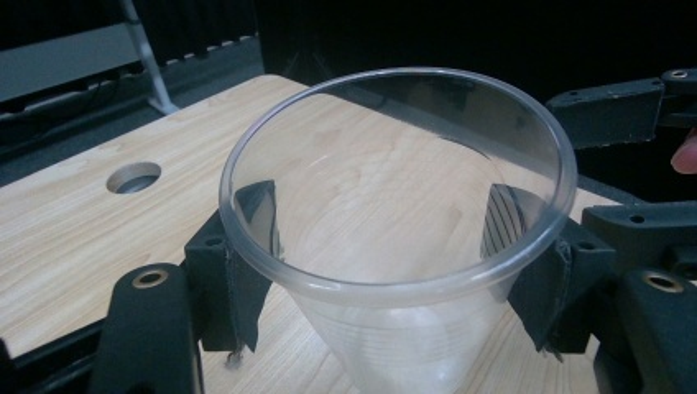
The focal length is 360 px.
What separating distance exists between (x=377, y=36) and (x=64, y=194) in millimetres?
1031

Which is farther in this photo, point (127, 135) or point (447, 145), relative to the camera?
point (127, 135)

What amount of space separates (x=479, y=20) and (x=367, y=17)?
0.400 metres

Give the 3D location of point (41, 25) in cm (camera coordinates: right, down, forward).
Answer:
(-125.8, -70.7, 145.6)

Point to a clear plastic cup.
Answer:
[395, 289]

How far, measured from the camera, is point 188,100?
5.818ft

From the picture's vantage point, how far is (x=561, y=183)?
6.6 cm

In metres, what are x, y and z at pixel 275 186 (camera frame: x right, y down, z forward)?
(-0.019, -0.003, 0.094)

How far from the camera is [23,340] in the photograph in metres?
0.225

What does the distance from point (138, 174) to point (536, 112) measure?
0.391m

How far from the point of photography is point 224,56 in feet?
7.262

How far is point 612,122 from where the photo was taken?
5.64 inches

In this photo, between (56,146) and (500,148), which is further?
(56,146)

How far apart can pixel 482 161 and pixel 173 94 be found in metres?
2.042

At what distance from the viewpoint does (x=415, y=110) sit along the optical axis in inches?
4.54

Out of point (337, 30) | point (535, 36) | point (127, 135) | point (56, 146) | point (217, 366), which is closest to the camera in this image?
point (217, 366)

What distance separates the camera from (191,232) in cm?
29.3

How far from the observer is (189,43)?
2070 mm
